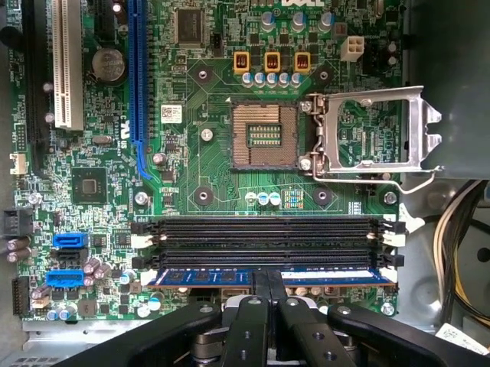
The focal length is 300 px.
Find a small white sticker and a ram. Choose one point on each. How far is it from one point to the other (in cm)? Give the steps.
Small white sticker: at (172, 114), depth ≈ 18.7 cm
Ram: at (328, 275), depth ≈ 17.7 cm
Offset in the image plane ≈ 13.5 cm
Depth offset = 18.7 − 17.7 = 1.0 cm
Total distance = √(offset in the image plane² + depth offset²) = √(13.5² + 1.0²) = 13.5 cm
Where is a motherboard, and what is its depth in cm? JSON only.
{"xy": [207, 164], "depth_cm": 19.0}
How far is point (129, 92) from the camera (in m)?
0.19
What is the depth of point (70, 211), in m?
0.19
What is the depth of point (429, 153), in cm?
17.3
